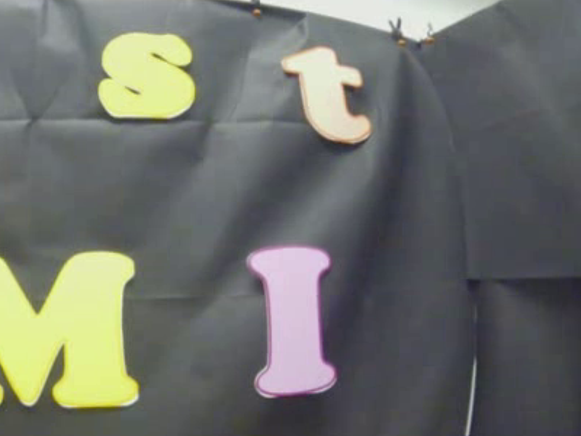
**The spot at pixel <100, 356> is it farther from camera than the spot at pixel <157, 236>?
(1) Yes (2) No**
2

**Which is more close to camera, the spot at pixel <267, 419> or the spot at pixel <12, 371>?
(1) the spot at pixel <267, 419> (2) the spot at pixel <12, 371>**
2

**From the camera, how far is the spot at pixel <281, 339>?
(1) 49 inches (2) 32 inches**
2

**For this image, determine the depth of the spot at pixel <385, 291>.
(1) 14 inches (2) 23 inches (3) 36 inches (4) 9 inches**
3

